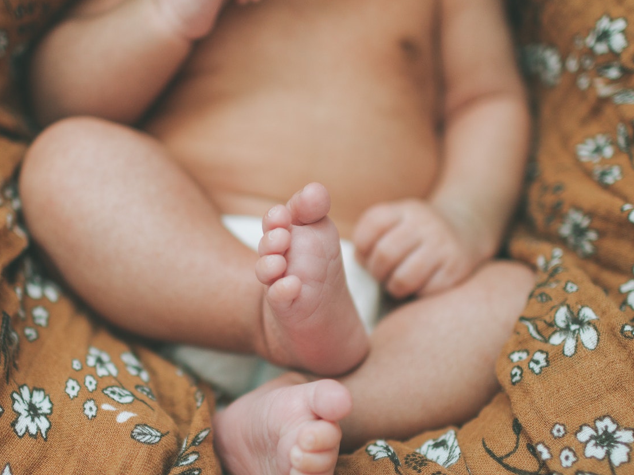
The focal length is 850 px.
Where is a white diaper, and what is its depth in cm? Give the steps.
Location: (254, 366)
Opposite edges: (195, 373), (355, 256)
Apparent size = sqrt((355 - 195)**2 + (373 - 256)**2) = 198 px
True size ~ 8.0 cm
Distance from the camera = focal length * true size / apparent size = 850 * 8.0 / 198 = 34.3 cm
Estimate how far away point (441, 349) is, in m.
0.31
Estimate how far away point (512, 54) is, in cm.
38.8
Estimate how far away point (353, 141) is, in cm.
35.7
